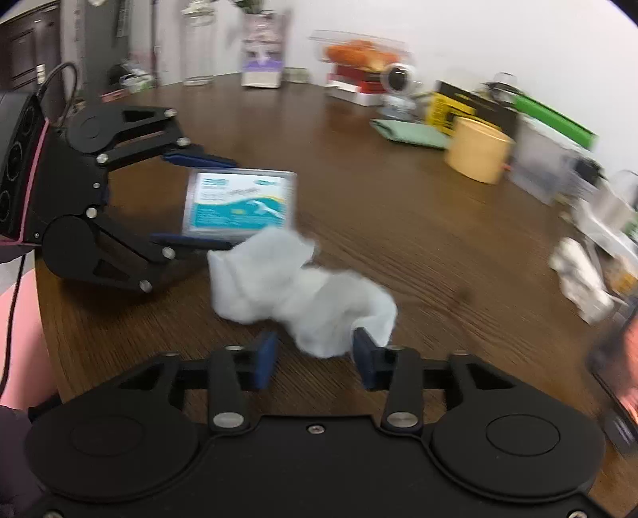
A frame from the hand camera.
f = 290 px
- Compute the depth of point (160,137) in camera coordinates. Tell me briefly.
- It's 0.184 m away.
- Tell me how far into the scene point (285,385) sits, measured from the camera. Tell me briefly.
- Somewhere near 0.156 m.
- Which is at less depth: point (230,322) or point (491,261)? Tell me briefly.
- That would be point (230,322).
- I need the actual distance from point (160,137) to point (285,385), not the on-screen one. Tell me briefly.
- Somewhere around 0.190 m.
